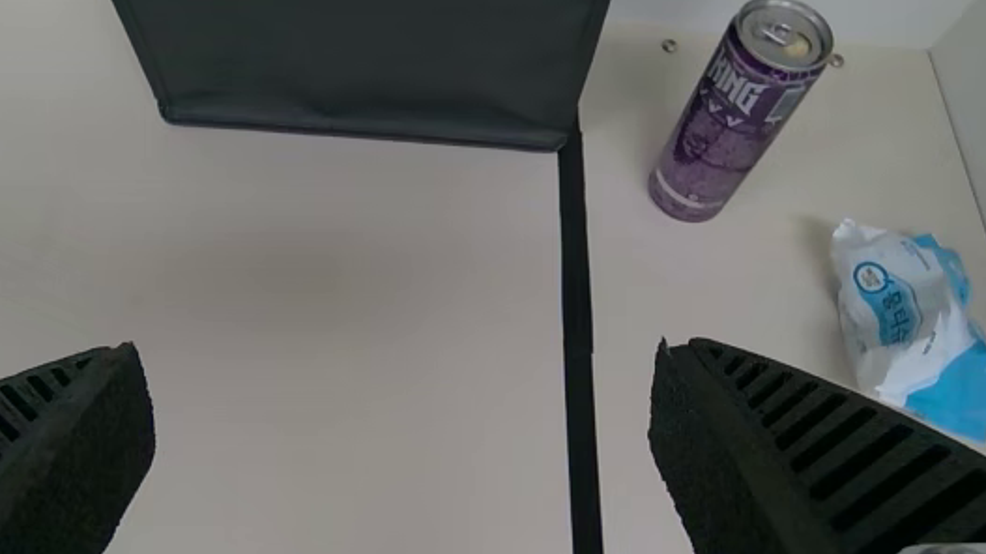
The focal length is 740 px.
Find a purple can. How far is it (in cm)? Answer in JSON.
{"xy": [741, 109], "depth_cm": 41.6}
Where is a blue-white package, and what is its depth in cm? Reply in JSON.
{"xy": [921, 328], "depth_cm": 43.5}
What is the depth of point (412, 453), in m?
0.44
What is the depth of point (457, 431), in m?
0.45
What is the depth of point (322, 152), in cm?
52.6
